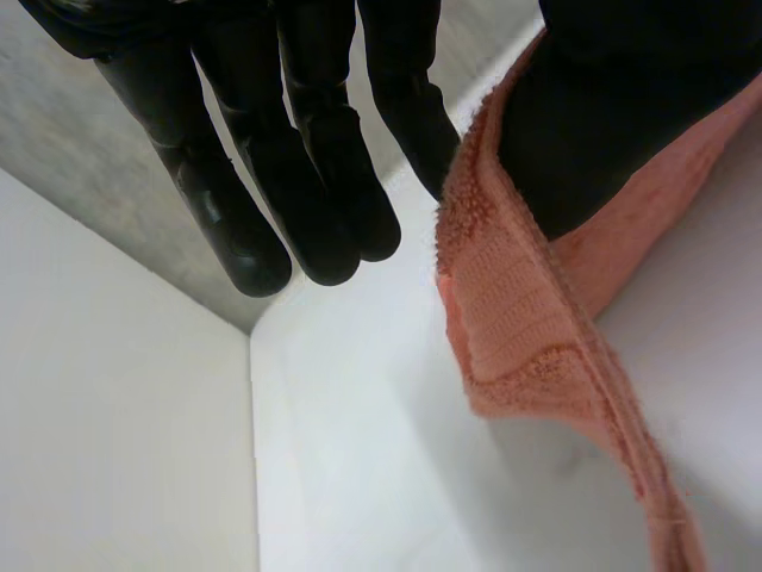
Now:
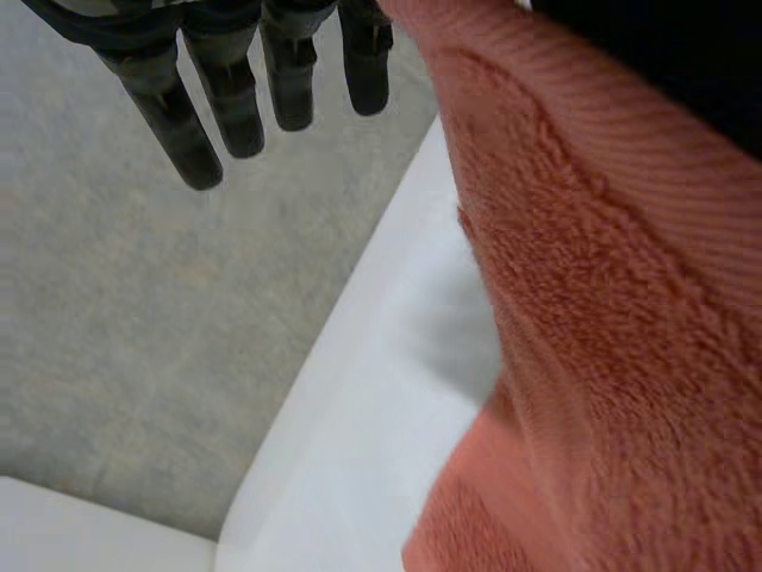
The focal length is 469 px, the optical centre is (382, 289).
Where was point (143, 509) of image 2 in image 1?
[205, 303]
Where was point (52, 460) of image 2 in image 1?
[156, 256]
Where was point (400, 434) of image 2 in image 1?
[403, 284]
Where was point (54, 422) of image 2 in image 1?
[163, 231]
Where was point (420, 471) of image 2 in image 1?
[412, 300]
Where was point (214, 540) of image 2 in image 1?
[248, 336]
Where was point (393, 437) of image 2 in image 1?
[399, 285]
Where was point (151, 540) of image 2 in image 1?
[213, 321]
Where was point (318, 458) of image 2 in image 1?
[345, 292]
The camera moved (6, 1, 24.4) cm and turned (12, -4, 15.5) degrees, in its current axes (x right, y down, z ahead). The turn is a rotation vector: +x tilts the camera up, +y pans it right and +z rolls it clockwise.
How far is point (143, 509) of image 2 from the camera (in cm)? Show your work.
Same point in image 1: (205, 303)
Lens distortion: small
Corrected for the turn = (205, 303) rotated by (-12, 4, -15.5) degrees = (259, 445)
Parallax in x = 259 - 143 = 116 px
Pixels from centre = 259 - 382 = -123 px
Depth = (focal length × move right - pixels from centre × move ahead) / parallax = (469 × 6 - (-123) × 24.4) / 116 = (2814 - (-3001.2)) / 116 = 5815.2 / 116 = 50.1 cm
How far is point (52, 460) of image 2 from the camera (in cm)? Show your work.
Same point in image 1: (156, 256)
Lens distortion: small
Corrected for the turn = (156, 256) rotated by (-12, 4, -15.5) degrees = (203, 410)
Parallax in x = 203 - 52 = 151 px
Pixels from centre = 203 - 382 = -179 px
Depth = (focal length × move right - pixels from centre × move ahead) / parallax = (469 × 6 - (-179) × 24.4) / 151 = (2814 - (-4367.6)) / 151 = 7181.6 / 151 = 47.6 cm
